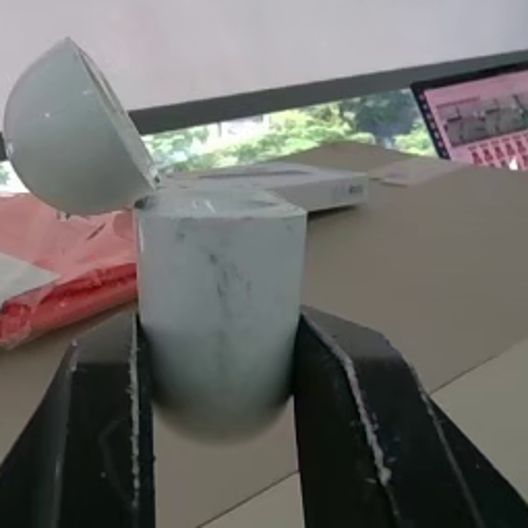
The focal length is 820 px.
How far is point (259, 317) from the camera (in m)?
0.090
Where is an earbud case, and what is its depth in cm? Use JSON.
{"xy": [216, 309], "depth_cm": 8.9}
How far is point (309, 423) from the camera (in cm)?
8.8
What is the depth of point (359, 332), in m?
0.091
